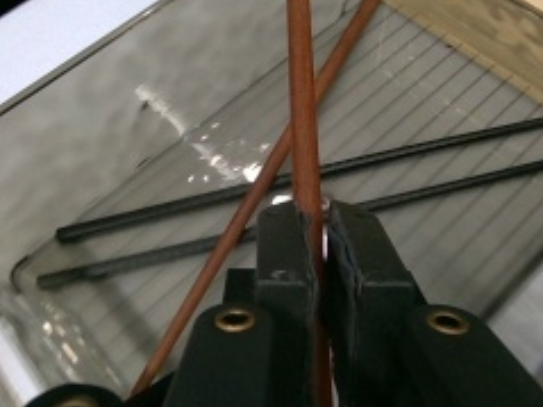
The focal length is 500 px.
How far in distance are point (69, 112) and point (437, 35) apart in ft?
0.619

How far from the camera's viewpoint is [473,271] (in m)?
0.203

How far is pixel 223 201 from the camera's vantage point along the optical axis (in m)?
0.224

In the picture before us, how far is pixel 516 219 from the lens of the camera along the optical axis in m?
0.212

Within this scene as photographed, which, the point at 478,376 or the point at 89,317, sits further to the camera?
the point at 89,317

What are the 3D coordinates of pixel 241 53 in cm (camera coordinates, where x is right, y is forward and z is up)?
(-1.4, 23.7, 7.2)

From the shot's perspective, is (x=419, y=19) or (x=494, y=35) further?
(x=419, y=19)

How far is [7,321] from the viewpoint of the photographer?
174mm

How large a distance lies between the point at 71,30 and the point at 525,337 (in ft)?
0.920

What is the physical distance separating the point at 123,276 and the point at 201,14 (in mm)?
115

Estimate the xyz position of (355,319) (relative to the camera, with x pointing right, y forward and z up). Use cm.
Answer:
(1.2, 7.3, -1.7)

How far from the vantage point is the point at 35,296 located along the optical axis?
212 mm

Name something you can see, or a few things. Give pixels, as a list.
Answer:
- red-brown chopstick [301,69]

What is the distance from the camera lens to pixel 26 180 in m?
0.195

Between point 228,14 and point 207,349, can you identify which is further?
point 228,14

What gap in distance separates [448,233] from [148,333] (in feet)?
0.435

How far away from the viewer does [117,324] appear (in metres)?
0.205

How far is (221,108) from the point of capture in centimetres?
25.0
